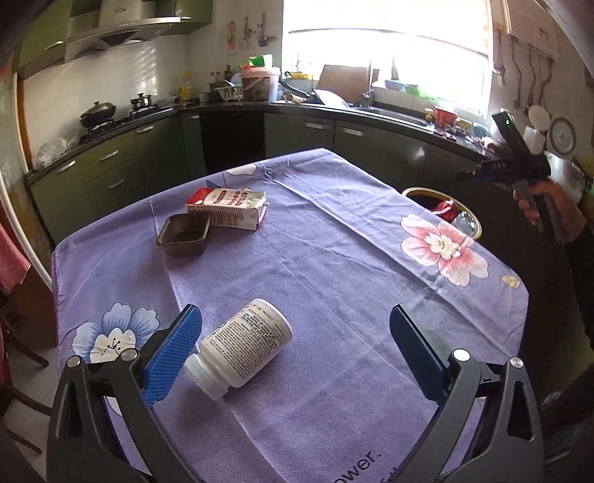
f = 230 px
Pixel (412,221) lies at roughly 351 millimeters from the camera.
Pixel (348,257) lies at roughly 279 millimeters from the camera.
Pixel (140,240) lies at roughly 289 millimeters from the camera.
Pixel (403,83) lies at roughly 1024 millimeters from the camera.
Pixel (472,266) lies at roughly 268 millimeters from the camera.
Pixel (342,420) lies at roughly 135 millimeters from the camera.
